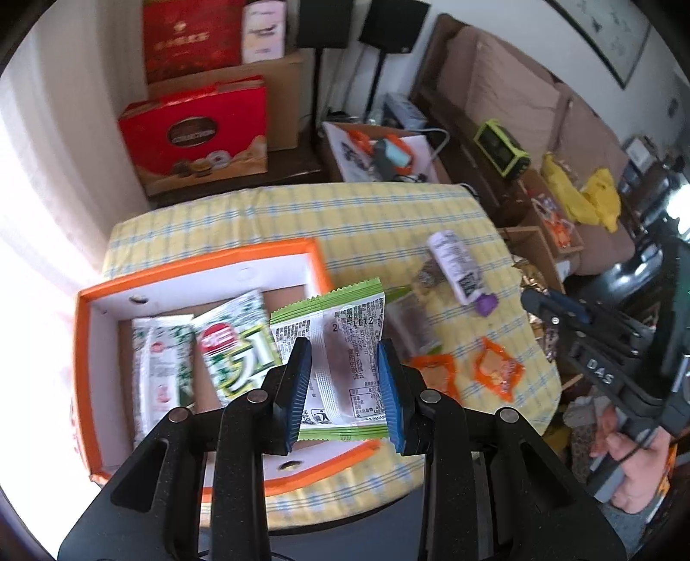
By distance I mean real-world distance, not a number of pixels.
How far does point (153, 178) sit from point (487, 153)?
0.81 metres

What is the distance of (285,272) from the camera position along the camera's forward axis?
0.25 m

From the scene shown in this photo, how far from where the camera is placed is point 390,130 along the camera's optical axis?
717 mm

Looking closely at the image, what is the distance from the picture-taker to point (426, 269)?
0.30 metres

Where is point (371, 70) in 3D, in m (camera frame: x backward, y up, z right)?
(-0.771, 0.774, 0.106)

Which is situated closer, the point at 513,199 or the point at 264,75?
the point at 264,75

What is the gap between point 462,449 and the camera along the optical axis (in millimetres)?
52

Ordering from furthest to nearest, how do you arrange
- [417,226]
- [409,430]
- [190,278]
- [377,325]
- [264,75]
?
[264,75]
[417,226]
[190,278]
[377,325]
[409,430]

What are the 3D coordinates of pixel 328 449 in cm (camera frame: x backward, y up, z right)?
(-18.0, -13.7, -1.2)

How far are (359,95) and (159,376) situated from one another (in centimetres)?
107.9

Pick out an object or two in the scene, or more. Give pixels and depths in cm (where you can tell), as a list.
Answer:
- green-edged white snack packet [340,319]: 12.4 cm
- purple cap [487,305]: 28.0 cm
- clear-wrapped snack [409,319]
- orange box [202,263]: 20.0 cm
- green radio [502,149]: 49.6 cm

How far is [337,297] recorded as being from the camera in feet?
0.43

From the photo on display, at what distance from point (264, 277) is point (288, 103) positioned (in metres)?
0.51

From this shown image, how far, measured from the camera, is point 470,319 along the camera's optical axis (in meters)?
0.30

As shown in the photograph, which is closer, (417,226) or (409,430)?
(409,430)

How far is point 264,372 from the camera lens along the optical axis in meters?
0.21

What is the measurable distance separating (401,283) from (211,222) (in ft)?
0.81

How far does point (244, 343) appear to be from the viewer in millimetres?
227
